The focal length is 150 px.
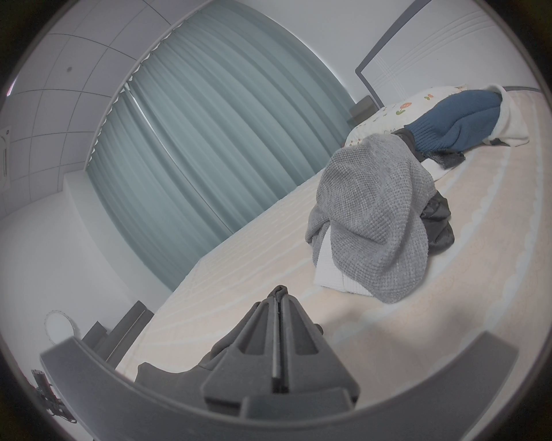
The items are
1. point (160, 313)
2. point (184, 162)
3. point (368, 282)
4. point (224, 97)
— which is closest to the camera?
point (368, 282)

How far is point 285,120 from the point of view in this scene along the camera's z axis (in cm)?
112.2

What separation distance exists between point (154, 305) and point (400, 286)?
106.46 inches

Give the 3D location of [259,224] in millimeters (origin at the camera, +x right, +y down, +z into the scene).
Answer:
(-90, 18, 819)

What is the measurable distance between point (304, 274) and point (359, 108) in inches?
55.89

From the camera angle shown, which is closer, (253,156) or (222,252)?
(222,252)

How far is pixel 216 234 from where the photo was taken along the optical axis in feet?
4.950

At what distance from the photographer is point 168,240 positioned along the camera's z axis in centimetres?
159.2

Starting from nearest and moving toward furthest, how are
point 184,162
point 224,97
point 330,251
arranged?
point 330,251
point 224,97
point 184,162

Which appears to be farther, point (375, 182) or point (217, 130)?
point (217, 130)

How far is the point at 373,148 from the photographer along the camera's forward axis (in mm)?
154

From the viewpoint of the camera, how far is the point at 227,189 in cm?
134.4

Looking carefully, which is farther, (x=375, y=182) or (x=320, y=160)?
(x=320, y=160)

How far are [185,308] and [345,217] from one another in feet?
1.971

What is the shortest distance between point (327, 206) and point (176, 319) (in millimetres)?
612

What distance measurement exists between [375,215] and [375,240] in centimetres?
2.3

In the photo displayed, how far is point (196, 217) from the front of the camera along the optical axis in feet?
4.781

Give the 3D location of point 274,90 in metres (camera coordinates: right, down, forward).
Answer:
(-0.012, -1.128, 1.031)

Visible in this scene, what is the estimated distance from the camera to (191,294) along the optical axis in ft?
1.801

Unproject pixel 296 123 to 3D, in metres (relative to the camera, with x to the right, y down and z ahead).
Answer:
(0.180, -0.837, 1.125)

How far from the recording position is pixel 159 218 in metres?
1.497

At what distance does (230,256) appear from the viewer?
656 millimetres

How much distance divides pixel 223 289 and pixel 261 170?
1092 mm
